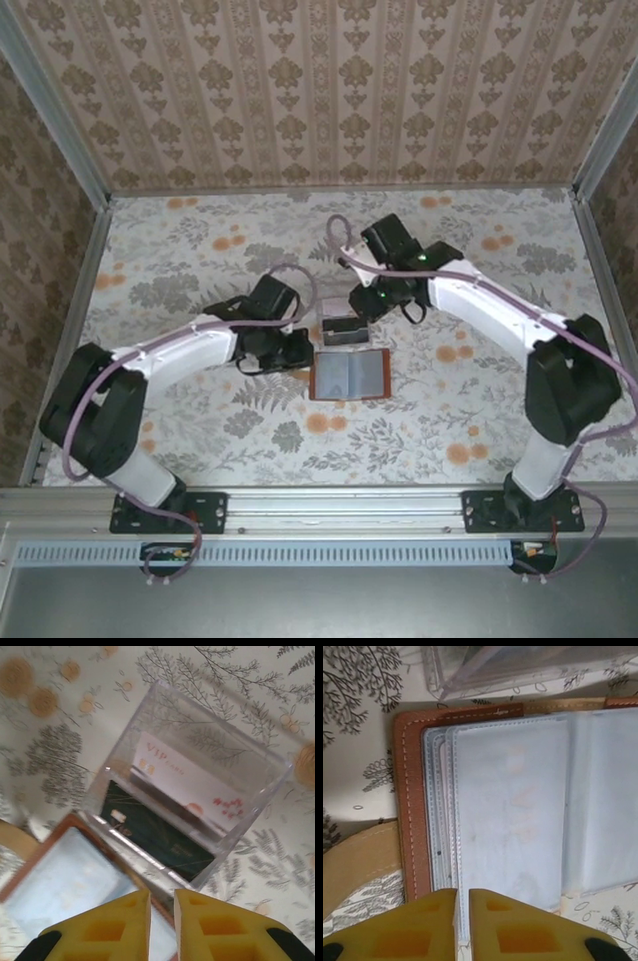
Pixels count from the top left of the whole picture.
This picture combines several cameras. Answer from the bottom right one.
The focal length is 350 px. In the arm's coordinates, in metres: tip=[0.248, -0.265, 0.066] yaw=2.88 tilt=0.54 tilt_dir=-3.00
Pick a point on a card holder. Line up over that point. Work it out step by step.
Card holder: pixel (412, 821)
Where the gripper would land: (405, 842)
Gap right in the picture ≈ 0.003 m
Gap up in the picture ≈ 0.008 m
Picture right, in the arm's axes = (cos(yaw), sin(yaw)) = (cos(2.88), sin(2.88)) = (-0.966, 0.259)
Picture up, in the arm's axes = (-sin(yaw), cos(yaw)) = (-0.259, -0.966)
Move = gap right * picture right + gap up * picture up = 0.003 * (-0.966, 0.259) + 0.008 * (-0.259, -0.966) = (-0.005, -0.007) m
Goal = tip + move = (0.248, -0.265) + (-0.005, -0.007) = (0.243, -0.272) m
Distance to move = sqrt((-0.005)^2 + (-0.007)^2) = 0.009 m
Lined up to begin with (within 0.02 m)? 0.009 < 0.02, so yes
